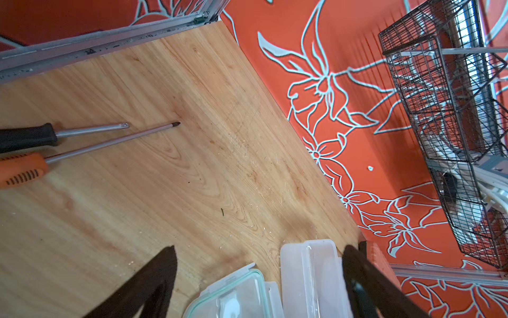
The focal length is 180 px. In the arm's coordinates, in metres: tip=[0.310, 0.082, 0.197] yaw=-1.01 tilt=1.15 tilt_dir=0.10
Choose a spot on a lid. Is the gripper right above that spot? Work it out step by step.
Lid: pixel (233, 297)
Going straight down, the gripper lands at: (147, 255)
Offset right in the picture ≈ 0.134 m
Offset up in the picture ≈ -0.054 m
Picture right, in the arm's axes = (cos(yaw), sin(yaw)) = (cos(-1.01), sin(-1.01)) = (0.532, -0.847)
Picture up, in the arm's axes = (-sin(yaw), cos(yaw)) = (0.847, 0.532)
Move = offset right × picture right + offset up × picture up = 0.134 × (0.532, -0.847) + (-0.054) × (0.847, 0.532) = (0.026, -0.142) m
Target = tip + move = (0.310, 0.082) + (0.026, -0.142) = (0.336, -0.060) m
Length of the move = √(0.026² + (-0.142)²) = 0.144 m
Lined up (within 0.02 m)? 0.144 ≥ 0.02, so no
